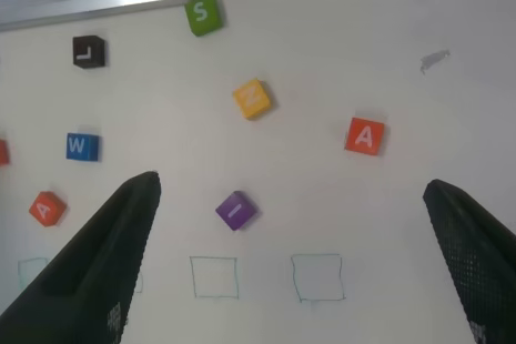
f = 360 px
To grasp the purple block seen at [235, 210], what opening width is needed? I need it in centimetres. ~3.2 centimetres.
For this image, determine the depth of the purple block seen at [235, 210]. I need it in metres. ~0.363 metres.
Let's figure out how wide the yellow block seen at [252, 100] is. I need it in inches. ~1.1 inches.
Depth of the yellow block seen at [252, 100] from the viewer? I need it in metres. ~0.352 metres.
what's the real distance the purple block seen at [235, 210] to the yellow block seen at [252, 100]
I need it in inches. ~4.3 inches.
